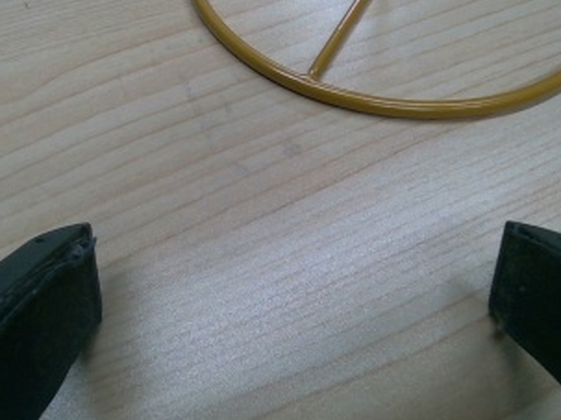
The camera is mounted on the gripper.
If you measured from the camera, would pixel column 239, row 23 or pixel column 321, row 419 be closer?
Pixel column 321, row 419.
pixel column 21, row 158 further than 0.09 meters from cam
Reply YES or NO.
YES.
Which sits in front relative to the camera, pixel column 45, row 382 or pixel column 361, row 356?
Pixel column 45, row 382.
